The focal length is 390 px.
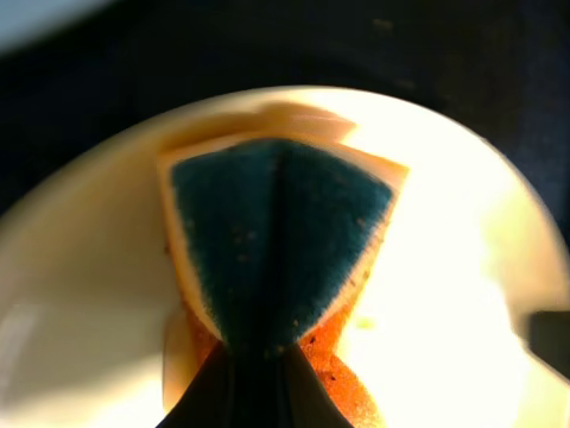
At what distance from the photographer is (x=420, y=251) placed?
0.408ft

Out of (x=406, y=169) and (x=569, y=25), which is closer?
(x=406, y=169)

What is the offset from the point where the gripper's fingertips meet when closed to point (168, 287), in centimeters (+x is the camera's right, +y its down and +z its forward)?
(-2.2, -1.5, 0.2)

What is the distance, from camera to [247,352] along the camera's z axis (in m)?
0.072

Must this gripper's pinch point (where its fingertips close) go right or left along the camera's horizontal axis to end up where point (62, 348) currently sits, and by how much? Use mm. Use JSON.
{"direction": "left", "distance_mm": 47}

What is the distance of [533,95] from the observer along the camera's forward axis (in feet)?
0.458

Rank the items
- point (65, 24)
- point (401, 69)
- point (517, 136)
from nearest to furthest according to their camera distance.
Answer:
point (65, 24)
point (401, 69)
point (517, 136)

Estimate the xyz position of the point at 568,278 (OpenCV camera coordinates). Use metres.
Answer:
(0.106, 0.024, 0.153)

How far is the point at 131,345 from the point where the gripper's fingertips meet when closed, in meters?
0.032

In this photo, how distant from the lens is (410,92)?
0.394ft

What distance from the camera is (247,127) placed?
100 mm

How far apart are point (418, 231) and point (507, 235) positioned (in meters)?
0.039

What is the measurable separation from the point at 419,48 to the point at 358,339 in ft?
0.299

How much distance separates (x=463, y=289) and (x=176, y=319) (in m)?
0.093

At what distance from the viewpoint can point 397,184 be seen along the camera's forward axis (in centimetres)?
11.7

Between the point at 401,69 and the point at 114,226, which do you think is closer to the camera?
the point at 114,226

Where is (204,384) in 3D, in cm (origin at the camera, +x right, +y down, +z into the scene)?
(-1.4, 2.9, 6.5)

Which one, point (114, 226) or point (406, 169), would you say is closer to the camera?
point (114, 226)

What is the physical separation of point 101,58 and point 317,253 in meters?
0.066

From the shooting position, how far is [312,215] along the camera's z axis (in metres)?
0.073

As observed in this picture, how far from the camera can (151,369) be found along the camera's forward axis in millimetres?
99

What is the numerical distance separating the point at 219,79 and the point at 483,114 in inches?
3.52

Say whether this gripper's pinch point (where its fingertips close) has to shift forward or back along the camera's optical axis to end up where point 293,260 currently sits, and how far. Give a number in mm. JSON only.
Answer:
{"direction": "back", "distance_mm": 23}

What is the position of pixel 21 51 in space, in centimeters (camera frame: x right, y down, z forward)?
(-5.8, -3.6, 7.9)

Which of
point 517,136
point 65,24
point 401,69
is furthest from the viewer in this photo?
point 517,136

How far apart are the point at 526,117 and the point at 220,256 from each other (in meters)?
0.125

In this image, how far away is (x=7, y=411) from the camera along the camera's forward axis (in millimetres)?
88
